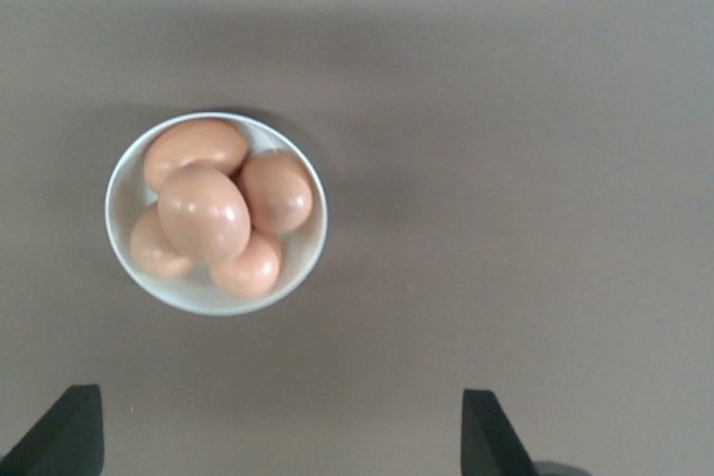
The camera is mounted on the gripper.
Prompt: Would a 100 millimetres gap between the fingers be too small for the egg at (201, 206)?
Response: No

Prompt: If the robot picked up the egg and carried it over to the bowl at (193, 293), would it move up or down in the image?
Response: Down

